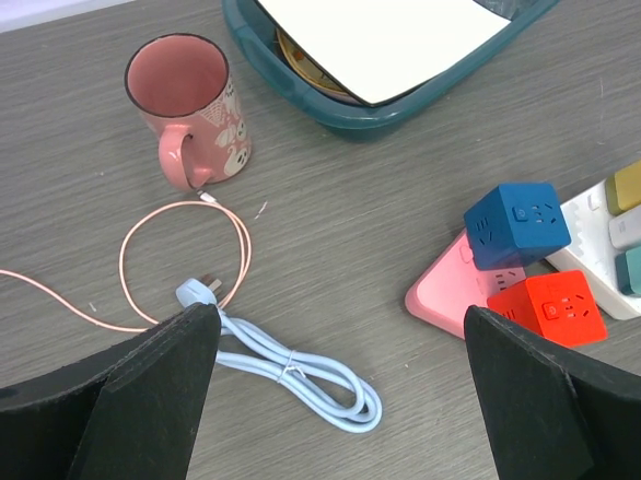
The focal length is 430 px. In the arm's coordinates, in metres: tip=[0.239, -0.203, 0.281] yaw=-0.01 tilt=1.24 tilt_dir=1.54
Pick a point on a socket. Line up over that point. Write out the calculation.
Socket: pixel (589, 254)
Where the gripper would land: (332, 380)
Error right in the image ≈ 0.239 m
Error up in the image ≈ 0.113 m
Image right, in the arm's axes = (cos(yaw), sin(yaw)) = (cos(-0.01), sin(-0.01)) = (1.000, -0.010)
Image up, in the arm's axes = (-sin(yaw), cos(yaw)) = (0.010, 1.000)
Move = error right × image right + error up × image up = 0.239 × (1.000, -0.010) + 0.113 × (0.010, 1.000) = (0.240, 0.111) m
Target = tip + move = (0.239, -0.203) + (0.240, 0.111) = (0.479, -0.092) m
Length of the move = √(0.240² + 0.111²) = 0.264 m
Already lined up (within 0.02 m)? 0.264 ≥ 0.02, so no
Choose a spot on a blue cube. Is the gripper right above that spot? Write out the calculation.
Blue cube: pixel (516, 224)
Where the gripper would land: (332, 380)
Error right in the image ≈ 0.148 m
Error up in the image ≈ 0.116 m
Image right, in the arm's axes = (cos(yaw), sin(yaw)) = (cos(-0.01), sin(-0.01)) = (1.000, -0.010)
Image up, in the arm's axes = (-sin(yaw), cos(yaw)) = (0.010, 1.000)
Move = error right × image right + error up × image up = 0.148 × (1.000, -0.010) + 0.116 × (0.010, 1.000) = (0.149, 0.115) m
Target = tip + move = (0.239, -0.203) + (0.149, 0.115) = (0.388, -0.088) m
Length of the move = √(0.149² + 0.115²) = 0.188 m
Lined up (within 0.02 m)? 0.188 ≥ 0.02, so no
